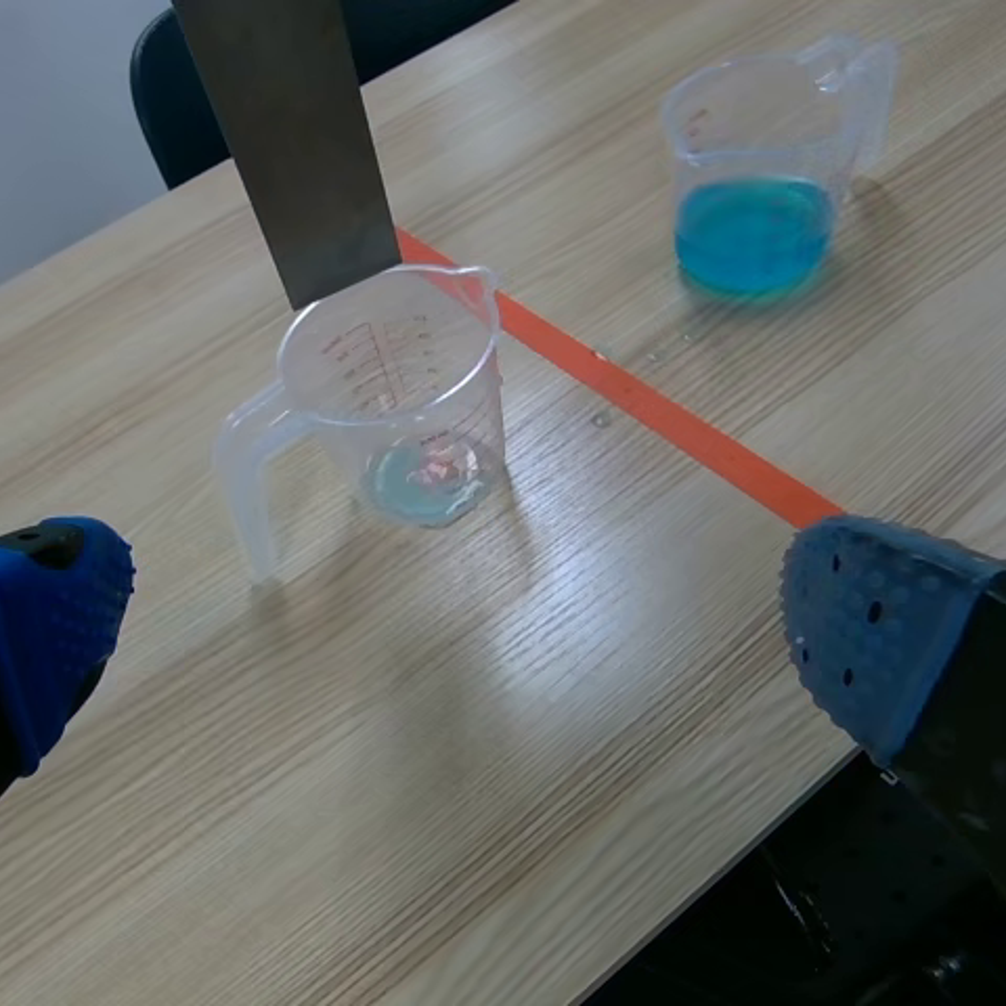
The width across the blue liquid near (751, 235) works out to 7.3cm.
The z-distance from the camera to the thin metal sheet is 30.9cm.
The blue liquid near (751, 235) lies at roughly 40.3cm from the camera.
